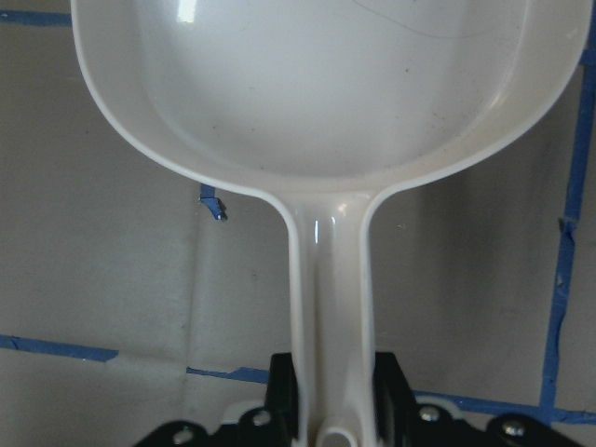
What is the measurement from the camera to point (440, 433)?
10.5 centimetres

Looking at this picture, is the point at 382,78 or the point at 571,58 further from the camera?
the point at 382,78

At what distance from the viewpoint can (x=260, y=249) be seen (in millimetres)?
294

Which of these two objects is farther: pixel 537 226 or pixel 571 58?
pixel 537 226

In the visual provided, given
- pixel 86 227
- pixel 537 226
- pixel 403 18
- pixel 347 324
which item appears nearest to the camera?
pixel 347 324

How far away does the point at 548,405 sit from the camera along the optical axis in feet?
0.943

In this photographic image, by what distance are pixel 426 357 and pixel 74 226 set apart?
0.847 ft

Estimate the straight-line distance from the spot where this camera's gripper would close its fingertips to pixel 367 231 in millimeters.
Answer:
57

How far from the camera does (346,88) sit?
235mm

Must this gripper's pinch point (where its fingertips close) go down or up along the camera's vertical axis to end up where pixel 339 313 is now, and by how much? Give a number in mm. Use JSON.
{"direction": "up", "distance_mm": 24}

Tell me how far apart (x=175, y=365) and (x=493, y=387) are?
21.8 cm

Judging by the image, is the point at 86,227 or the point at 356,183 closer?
the point at 356,183

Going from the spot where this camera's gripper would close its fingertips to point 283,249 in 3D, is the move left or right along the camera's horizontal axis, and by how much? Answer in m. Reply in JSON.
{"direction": "left", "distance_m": 0.023}

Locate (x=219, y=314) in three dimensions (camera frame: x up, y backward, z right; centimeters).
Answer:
(-6.3, -30.1, -5.6)

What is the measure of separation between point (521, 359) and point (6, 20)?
41.7 cm

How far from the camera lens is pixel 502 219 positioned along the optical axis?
0.279 meters

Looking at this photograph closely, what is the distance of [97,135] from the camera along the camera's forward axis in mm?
296

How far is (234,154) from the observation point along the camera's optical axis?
0.755 ft

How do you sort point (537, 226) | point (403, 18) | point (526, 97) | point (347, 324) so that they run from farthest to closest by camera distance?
1. point (537, 226)
2. point (403, 18)
3. point (526, 97)
4. point (347, 324)

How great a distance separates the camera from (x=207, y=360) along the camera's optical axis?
305 millimetres

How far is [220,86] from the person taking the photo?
0.768 feet

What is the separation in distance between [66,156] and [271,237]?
15.3cm

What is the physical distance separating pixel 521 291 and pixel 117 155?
11.16 inches

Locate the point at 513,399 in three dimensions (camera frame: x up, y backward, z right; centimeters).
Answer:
(-11.8, -28.9, 14.3)

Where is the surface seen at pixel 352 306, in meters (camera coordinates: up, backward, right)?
(-0.031, -0.160, 0.019)

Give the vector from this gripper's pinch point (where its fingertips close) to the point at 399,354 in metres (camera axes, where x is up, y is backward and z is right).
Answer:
(-0.031, -0.133, 0.056)

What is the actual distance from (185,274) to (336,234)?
0.162m
